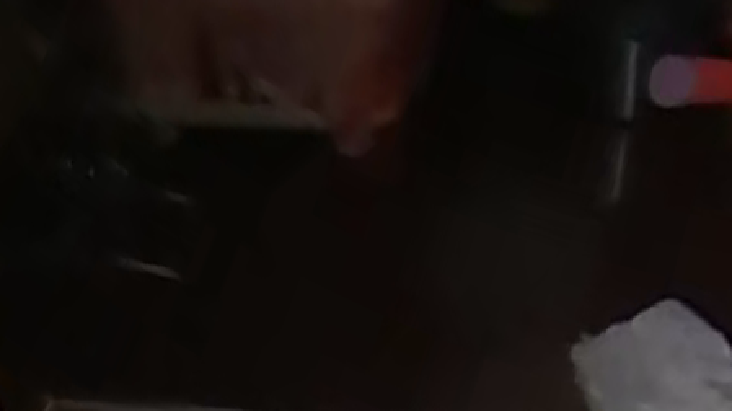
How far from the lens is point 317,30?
2.982ft

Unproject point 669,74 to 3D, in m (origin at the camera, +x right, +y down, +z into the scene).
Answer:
(0.209, -0.090, 0.790)

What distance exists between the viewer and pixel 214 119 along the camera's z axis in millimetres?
986

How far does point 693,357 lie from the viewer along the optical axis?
0.708 m

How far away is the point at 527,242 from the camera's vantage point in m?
1.089

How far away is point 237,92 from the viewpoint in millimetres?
967

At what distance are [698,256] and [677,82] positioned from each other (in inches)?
11.06

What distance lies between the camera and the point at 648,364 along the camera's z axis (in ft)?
2.345

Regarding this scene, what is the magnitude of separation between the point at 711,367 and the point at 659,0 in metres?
0.410

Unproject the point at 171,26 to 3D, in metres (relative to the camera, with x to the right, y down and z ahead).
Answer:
(-0.155, -0.143, 0.882)

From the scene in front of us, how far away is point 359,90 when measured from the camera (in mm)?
953

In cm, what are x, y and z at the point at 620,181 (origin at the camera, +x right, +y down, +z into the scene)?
(21.8, -2.0, 97.6)

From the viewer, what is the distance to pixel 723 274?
102.3 centimetres

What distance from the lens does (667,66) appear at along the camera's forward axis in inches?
30.48
